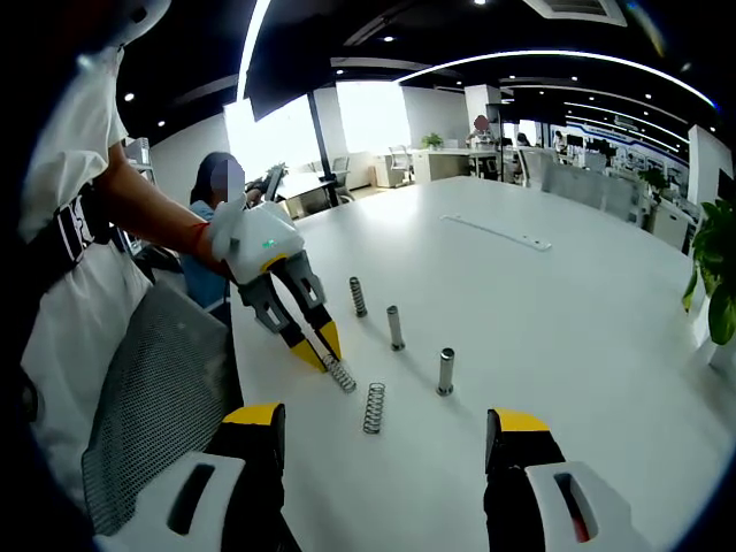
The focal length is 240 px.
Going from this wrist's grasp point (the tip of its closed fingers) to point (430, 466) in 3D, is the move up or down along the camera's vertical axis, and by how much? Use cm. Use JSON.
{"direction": "down", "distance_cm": 8.2}

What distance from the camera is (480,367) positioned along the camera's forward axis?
240 millimetres

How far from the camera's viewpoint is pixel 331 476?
0.167 metres

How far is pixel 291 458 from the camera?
182 mm

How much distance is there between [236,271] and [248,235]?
0.117ft

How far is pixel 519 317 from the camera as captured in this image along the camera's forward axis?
0.287m

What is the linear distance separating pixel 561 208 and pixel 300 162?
4143 millimetres

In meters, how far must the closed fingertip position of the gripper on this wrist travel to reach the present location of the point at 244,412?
0.086

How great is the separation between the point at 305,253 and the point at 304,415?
177 millimetres

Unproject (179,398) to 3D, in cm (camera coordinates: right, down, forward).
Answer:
(-21.7, 11.4, 18.4)

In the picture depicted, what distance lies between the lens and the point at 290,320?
0.255m

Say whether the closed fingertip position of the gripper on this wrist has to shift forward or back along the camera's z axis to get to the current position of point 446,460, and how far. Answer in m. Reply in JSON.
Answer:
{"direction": "forward", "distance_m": 0.041}

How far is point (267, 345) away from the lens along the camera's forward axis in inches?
12.49

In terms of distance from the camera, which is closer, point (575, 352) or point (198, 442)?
point (198, 442)

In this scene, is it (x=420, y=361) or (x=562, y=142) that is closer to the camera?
(x=420, y=361)

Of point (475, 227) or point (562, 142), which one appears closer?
point (475, 227)

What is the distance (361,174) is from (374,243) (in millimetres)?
4649

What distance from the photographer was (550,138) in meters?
3.248

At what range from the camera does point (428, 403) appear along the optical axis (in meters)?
0.217

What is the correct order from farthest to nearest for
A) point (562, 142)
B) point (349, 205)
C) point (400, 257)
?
point (562, 142) → point (349, 205) → point (400, 257)

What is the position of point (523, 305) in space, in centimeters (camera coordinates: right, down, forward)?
(20.7, 1.6, 30.4)

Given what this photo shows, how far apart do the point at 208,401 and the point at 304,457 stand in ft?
0.460

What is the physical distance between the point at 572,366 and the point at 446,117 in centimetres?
625.9

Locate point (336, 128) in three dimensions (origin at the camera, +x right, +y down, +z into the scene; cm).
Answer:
(-79.6, -315.2, 381.2)

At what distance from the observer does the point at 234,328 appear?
363 mm

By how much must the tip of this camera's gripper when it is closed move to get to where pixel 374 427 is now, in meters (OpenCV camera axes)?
(-0.008, 0.060, 0.075)

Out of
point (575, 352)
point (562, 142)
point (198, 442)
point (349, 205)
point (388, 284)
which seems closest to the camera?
point (198, 442)
